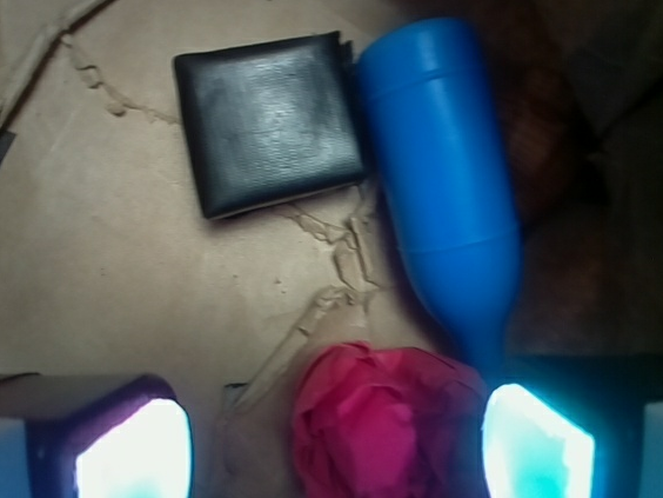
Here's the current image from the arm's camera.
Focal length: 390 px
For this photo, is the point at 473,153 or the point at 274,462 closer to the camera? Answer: point at 473,153
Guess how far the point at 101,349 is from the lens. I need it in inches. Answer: 5.5
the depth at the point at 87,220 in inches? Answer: 5.5
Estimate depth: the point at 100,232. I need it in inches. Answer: 5.5
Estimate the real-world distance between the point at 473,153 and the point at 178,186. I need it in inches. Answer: 4.3
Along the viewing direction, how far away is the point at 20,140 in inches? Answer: 5.2
